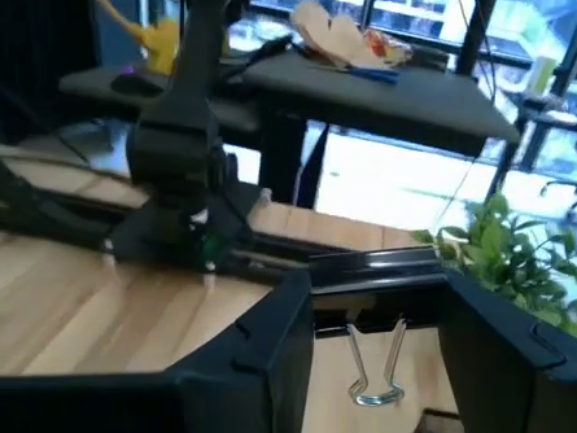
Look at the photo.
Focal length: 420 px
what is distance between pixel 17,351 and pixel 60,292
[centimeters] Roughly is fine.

Close to 7 centimeters.

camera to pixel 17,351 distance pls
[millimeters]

Depth: 358 millimeters.

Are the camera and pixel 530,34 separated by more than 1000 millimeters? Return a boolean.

True

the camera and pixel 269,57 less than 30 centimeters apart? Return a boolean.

False

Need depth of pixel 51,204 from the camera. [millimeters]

Somewhere near 482 millimeters.

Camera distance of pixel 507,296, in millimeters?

The depth is 311 millimeters.

